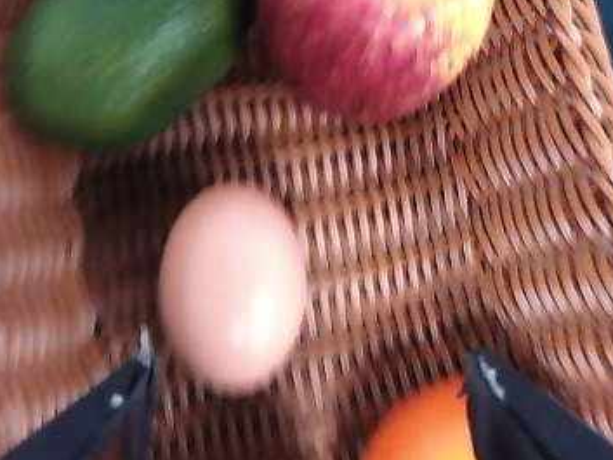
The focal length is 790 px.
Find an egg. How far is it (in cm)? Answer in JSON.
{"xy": [233, 283], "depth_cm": 22.3}
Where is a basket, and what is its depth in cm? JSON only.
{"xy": [483, 221], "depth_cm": 26.8}
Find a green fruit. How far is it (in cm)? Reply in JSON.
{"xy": [136, 30], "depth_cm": 21.5}
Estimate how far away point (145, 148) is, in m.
0.265
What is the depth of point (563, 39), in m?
0.232
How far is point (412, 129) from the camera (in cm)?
27.5
